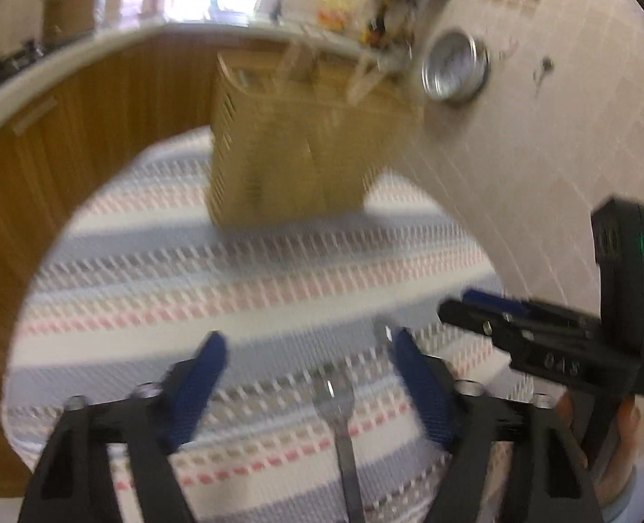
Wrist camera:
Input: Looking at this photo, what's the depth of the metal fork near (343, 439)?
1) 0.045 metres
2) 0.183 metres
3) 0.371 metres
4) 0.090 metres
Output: 2
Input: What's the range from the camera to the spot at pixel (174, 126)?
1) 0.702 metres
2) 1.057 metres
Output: 2
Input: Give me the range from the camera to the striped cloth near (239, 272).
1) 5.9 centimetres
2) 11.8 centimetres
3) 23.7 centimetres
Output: 3
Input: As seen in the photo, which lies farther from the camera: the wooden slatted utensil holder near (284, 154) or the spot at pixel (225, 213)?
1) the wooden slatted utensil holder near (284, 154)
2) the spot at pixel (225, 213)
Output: 2
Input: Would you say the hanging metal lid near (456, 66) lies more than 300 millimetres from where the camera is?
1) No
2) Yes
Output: 2
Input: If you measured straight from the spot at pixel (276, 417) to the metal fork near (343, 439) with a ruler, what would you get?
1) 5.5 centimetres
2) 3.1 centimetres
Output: 1
